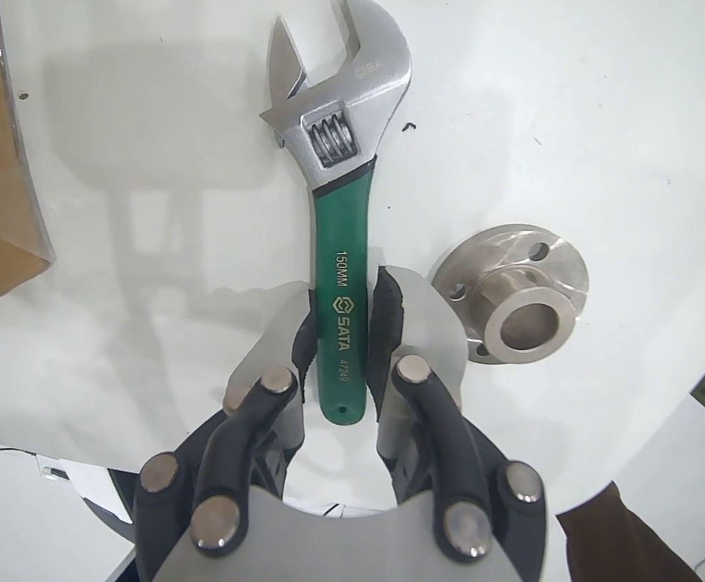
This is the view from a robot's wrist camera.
Estimate the real-world distance between the spot at pixel 5,330 and the round metal flange near 514,289. Answer in cm. Round it.
Answer: 22 centimeters.
Camera-wise, the spot at pixel 5,330 or the adjustable wrench near 338,219, which is closer?
Answer: The adjustable wrench near 338,219.
Guess how far the round metal flange near 514,289 is from the lens. Answer in cm. Round it.
Answer: 11 centimeters.
Less than 8.3 centimeters between the lens and the spot at pixel 689,372? Write 1 for yes and 0 for no.
Answer: 0
